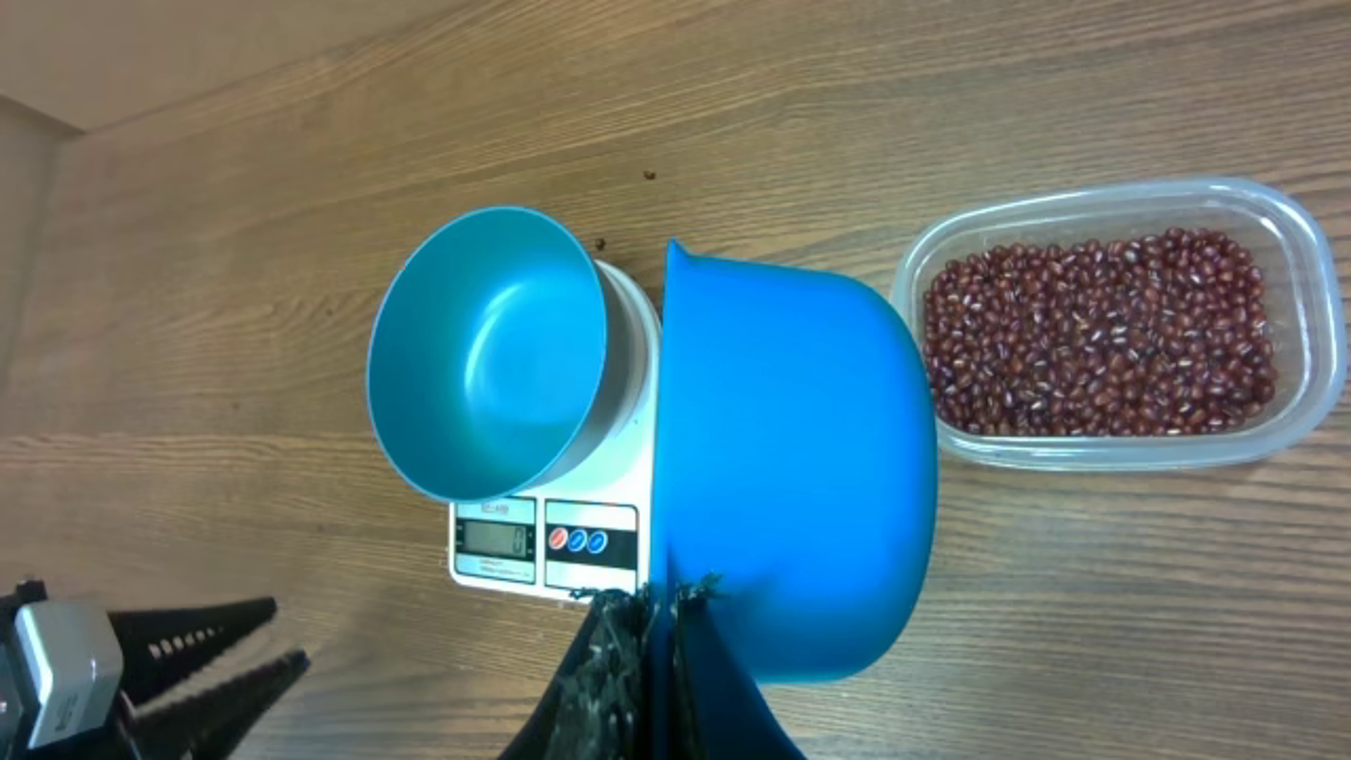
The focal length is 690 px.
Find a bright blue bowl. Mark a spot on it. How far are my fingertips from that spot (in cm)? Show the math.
Where the fingertips would meet: at (668, 628), depth ≈ 9.5 cm
Bright blue bowl: at (486, 362), depth ≈ 45.2 cm
Forward = object depth - fingertip depth = 45.2 - 9.5 = 35.7 cm
Right of the fingertips ≈ -12.1 cm
Down from the fingertips ≈ -4.5 cm
Total distance = sqrt(forward^2 + right^2 + down^2) = sqrt(35.7^2 + (-12.1)^2 + (-4.5)^2) = 38.0 cm
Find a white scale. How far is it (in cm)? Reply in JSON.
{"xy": [545, 541], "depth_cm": 43.4}
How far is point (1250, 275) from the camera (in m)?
0.284
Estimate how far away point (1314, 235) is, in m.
0.255
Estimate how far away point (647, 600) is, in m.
0.087
